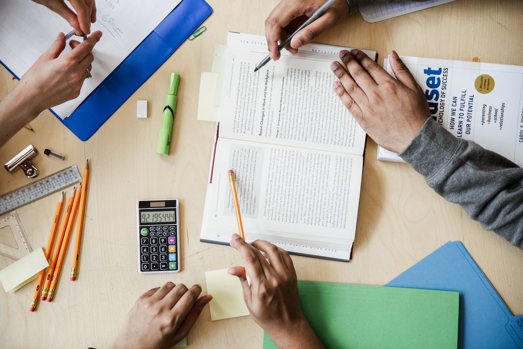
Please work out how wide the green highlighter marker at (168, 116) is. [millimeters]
16 millimeters
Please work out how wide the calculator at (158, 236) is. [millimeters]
63 millimeters
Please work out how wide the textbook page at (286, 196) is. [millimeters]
149 millimeters
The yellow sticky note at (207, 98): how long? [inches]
3.0 inches
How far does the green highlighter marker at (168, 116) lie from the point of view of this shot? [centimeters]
60.7 centimeters
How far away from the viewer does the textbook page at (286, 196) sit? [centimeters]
61.4 centimeters
